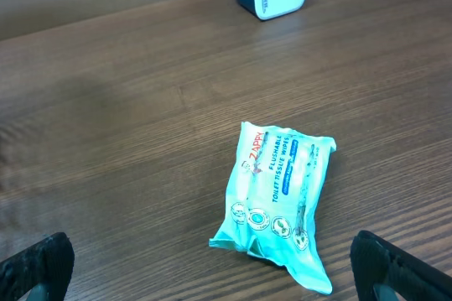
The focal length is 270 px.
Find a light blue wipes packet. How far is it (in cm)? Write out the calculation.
Position in the image: (277, 178)
Edges: (271, 261), (306, 136)
Apparent size = √((306 - 271)² + (261 - 136)²) = 130 px
Real size ≈ 9.2 cm
Distance = focal length · real size / apparent size = 270 · 9.2 / 130 = 19.1 cm
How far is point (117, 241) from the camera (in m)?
0.21
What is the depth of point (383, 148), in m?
0.24
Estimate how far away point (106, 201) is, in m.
0.24
